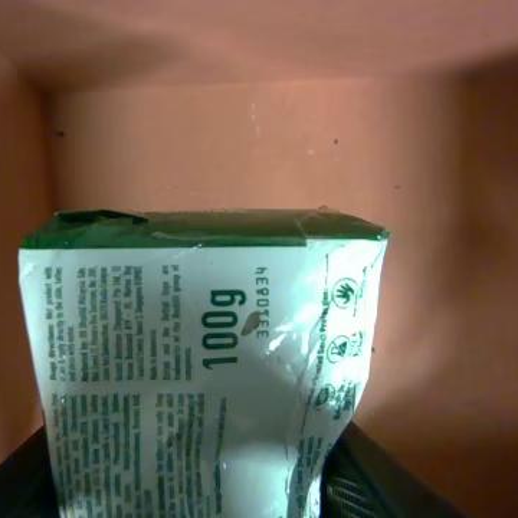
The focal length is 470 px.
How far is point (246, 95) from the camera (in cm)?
16.8
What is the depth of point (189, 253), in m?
0.062
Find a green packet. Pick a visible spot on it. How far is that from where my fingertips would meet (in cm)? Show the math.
Where the fingertips would meet: pixel (197, 425), depth ≈ 9.5 cm
Green packet: pixel (203, 310), depth ≈ 6.4 cm
Ahead = object depth - fingertip depth = 6.4 - 9.5 = -3.1 cm
Right of the fingertips ≈ 0.1 cm
Down from the fingertips ≈ -2.7 cm
Total distance = √(ahead² + right² + down²) = √((-3.1)² + 0.1² + (-2.7)²) = 4.1 cm
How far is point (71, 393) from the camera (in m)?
0.065
